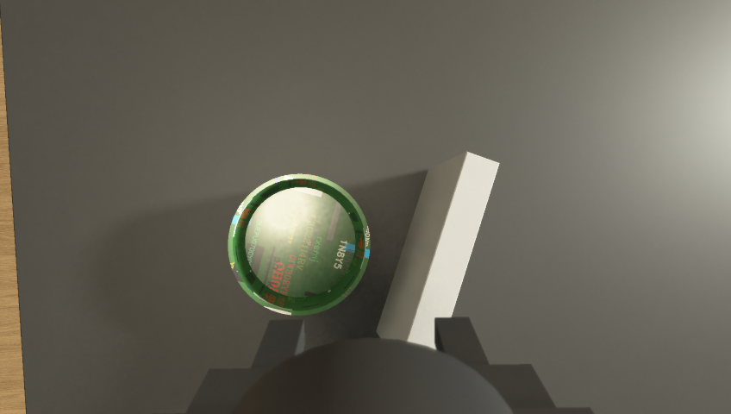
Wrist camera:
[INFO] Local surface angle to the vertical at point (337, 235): 90 deg
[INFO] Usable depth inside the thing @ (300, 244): 66 mm
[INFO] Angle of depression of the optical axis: 83 deg
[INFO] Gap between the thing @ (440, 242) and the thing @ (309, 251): 42 mm
